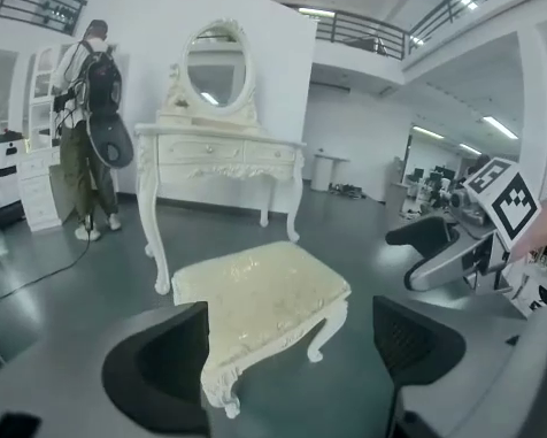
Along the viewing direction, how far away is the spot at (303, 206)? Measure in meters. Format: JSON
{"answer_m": 2.42}
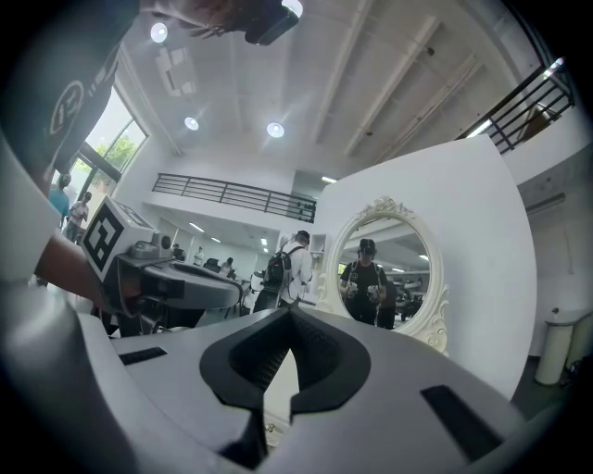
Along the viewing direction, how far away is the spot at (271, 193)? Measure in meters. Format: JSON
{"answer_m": 4.30}
